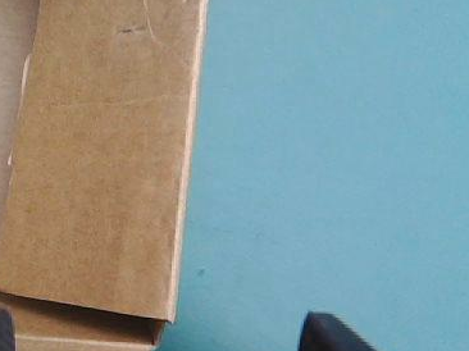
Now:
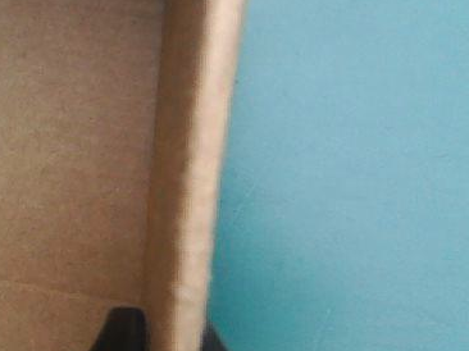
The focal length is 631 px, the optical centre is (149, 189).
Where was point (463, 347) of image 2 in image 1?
[208, 194]
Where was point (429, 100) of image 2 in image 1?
[208, 61]
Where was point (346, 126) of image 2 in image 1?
hidden
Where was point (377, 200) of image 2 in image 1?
hidden
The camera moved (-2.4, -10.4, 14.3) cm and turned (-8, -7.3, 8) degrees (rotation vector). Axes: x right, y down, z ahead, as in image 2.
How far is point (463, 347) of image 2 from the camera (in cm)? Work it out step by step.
Match in image 1: (208, 194)
Lens distortion: small
Corrected for the turn = (208, 194) rotated by (8, 7.3, -8) degrees = (285, 90)
Parallax in y = 90 - 347 = -257 px
Pixels from centre = 90 - 189 = -99 px
Depth = (focal length * move down - pixels from centre * move ahead) / parallax = (631 * (-10.4) - (-99) * 14.3) / (-257) = (-6562.4 - (-1415.7)) / (-257) = -5146.7 / (-257) = 20.0 cm
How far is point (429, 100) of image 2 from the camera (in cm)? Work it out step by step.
Match in image 1: (208, 61)
Lens distortion: small
Corrected for the turn = (208, 61) rotated by (8, 7.3, -8) degrees = (268, -51)
Parallax in x = 268 - 429 = -161 px
Pixels from centre = 268 - 149 = 119 px
Depth = (focal length * move right - pixels from centre * move ahead) / parallax = (631 * (-2.4) - 119 * 14.3) / (-161) = (-1514.4 - 1701.7) / (-161) = -3216.1 / (-161) = 20.0 cm
